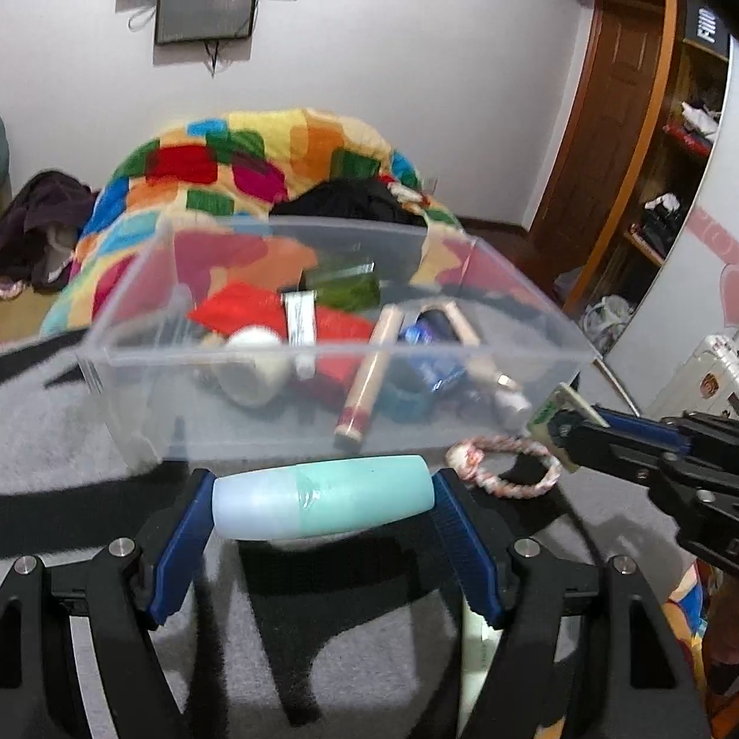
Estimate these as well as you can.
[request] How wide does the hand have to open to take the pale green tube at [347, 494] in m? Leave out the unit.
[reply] 0.022
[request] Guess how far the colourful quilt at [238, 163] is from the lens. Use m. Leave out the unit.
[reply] 0.680
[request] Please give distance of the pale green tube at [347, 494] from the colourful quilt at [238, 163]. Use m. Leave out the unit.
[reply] 0.796
